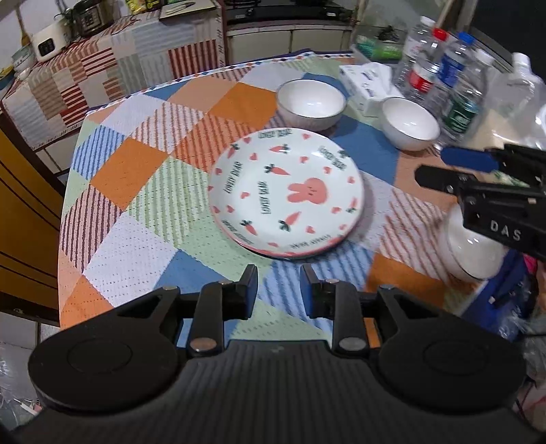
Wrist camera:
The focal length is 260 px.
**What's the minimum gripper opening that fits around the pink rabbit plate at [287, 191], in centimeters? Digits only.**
19.6

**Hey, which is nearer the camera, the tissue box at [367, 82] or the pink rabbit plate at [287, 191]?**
pink rabbit plate

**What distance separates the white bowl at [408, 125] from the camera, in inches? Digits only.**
16.7

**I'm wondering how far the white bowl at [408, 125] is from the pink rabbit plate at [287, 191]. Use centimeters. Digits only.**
28.9

